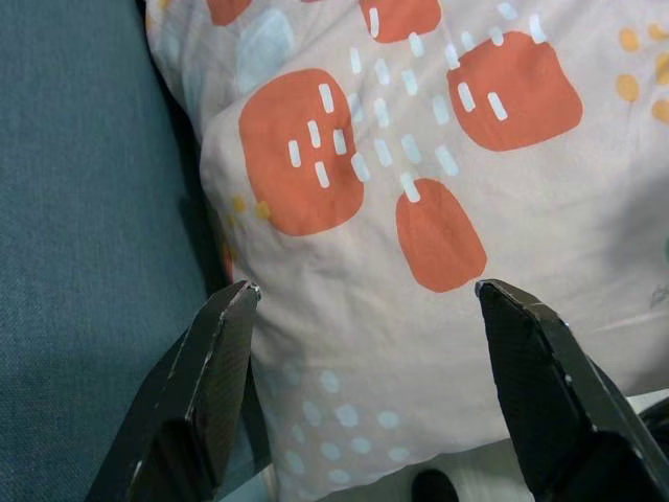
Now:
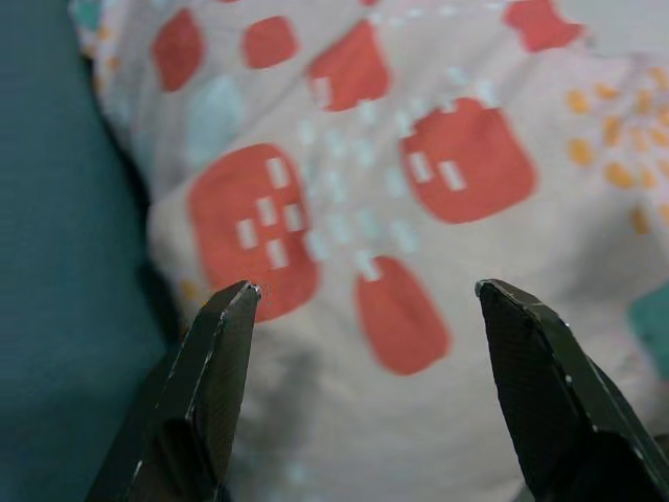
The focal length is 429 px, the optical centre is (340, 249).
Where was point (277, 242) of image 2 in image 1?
[323, 163]
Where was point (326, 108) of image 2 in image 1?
[376, 39]
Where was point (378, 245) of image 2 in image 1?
[421, 168]
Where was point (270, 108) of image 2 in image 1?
[321, 36]
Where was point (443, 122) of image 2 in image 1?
[491, 55]
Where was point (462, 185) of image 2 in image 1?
[506, 116]
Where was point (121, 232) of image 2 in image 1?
[168, 163]
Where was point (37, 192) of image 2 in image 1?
[99, 107]
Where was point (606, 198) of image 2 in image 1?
[652, 133]
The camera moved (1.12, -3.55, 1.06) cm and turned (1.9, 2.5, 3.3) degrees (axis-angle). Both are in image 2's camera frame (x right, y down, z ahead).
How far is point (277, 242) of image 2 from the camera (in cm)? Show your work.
In image 1: (323, 163)
Lens distortion: small
With the camera's turn undone = (323, 163) rotated by (-1.9, -2.5, -3.3) degrees = (300, 179)
Disparity in y = 179 - 242 = -63 px
Pixels from centre = 179 - 249 = -70 px
Depth = (focal length * move down - pixels from centre * move ahead) / disparity = (429 * (-3.55) - (-70) * 1.06) / (-63) = (-1522.95 - (-74.2)) / (-63) = -1448.75 / (-63) = 23.0 cm
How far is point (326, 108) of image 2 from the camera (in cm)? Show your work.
In image 1: (376, 39)
Lens distortion: small
With the camera's turn undone = (376, 39) rotated by (-1.9, -2.5, -3.3) degrees = (345, 56)
Disparity in y = 56 - 108 = -52 px
Pixels from centre = 56 - 249 = -193 px
Depth = (focal length * move down - pixels from centre * move ahead) / disparity = (429 * (-3.55) - (-193) * 1.06) / (-52) = (-1522.95 - (-204.58)) / (-52) = -1318.37 / (-52) = 25.4 cm
